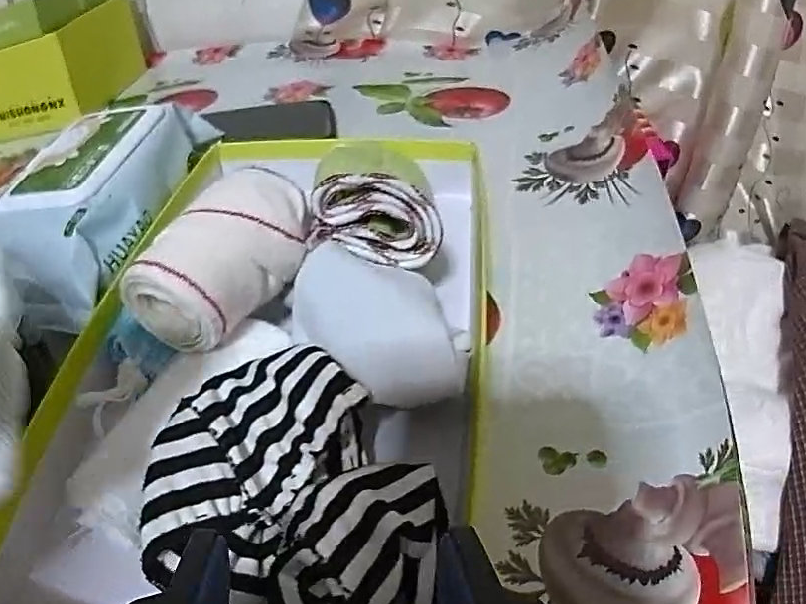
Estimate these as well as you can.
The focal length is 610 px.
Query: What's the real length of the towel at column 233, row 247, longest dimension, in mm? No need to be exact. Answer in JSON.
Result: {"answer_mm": 79}
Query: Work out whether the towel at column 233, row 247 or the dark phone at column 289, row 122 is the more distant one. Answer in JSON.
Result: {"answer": "dark phone"}
